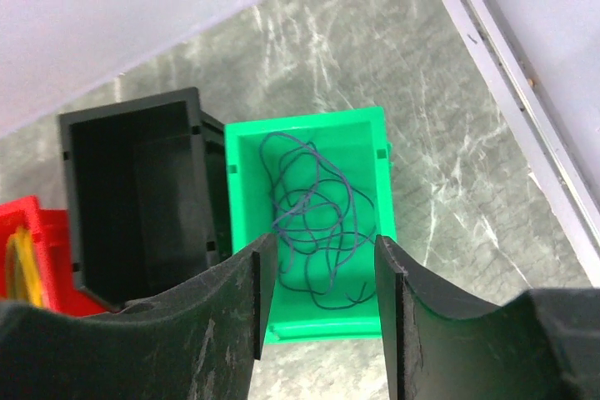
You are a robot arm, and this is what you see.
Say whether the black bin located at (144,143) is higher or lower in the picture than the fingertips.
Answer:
higher
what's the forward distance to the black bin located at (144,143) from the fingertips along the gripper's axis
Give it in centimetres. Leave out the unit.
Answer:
19.0
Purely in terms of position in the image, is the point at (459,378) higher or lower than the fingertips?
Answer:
lower
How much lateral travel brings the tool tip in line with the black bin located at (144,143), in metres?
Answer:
left by 0.189
